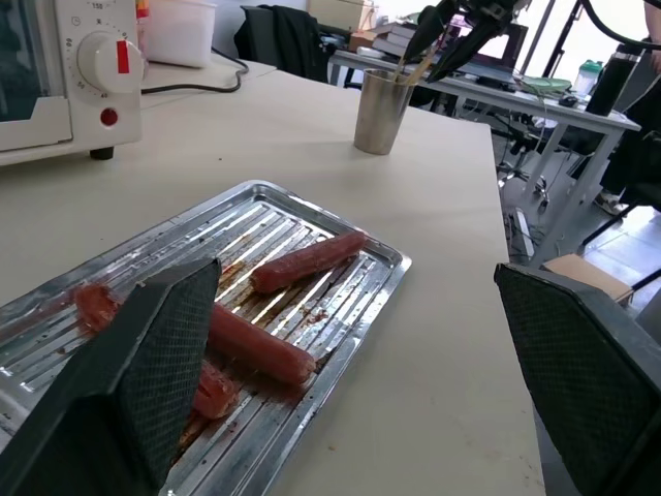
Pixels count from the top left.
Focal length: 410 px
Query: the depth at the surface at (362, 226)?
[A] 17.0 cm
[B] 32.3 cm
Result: B
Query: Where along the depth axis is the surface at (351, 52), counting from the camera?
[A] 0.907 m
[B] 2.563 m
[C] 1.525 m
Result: C
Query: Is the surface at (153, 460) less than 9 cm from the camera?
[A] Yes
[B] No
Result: A
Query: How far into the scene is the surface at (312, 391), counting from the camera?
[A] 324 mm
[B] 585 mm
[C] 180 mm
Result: C
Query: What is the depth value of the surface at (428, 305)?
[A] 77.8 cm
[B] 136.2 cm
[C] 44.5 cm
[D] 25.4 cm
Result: D
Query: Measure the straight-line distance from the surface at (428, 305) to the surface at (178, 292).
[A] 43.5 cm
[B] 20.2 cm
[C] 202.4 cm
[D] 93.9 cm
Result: B
